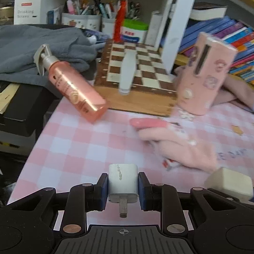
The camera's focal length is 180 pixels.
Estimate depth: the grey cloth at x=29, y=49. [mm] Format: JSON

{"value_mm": 291}

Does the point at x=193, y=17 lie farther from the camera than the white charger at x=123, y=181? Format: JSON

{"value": true}

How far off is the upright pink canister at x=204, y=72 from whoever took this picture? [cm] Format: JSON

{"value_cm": 28.7}

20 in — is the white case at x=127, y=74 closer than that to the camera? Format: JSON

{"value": true}

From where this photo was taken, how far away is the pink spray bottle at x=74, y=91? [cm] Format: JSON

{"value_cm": 24.5}

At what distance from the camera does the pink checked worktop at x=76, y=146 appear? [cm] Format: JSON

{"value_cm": 23.4}

